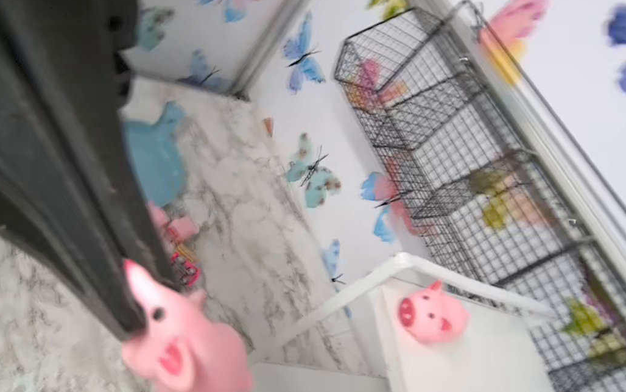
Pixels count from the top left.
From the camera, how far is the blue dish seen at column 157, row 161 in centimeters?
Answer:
64.5
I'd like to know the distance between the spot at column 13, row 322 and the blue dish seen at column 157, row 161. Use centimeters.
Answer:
31.6
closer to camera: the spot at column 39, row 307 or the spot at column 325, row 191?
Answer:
spot at column 39, row 307
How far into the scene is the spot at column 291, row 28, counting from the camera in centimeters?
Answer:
86.6
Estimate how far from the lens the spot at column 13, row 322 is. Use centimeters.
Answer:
39.2
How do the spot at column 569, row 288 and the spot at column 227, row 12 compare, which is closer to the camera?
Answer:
spot at column 569, row 288
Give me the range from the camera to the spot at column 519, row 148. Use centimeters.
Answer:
56.4
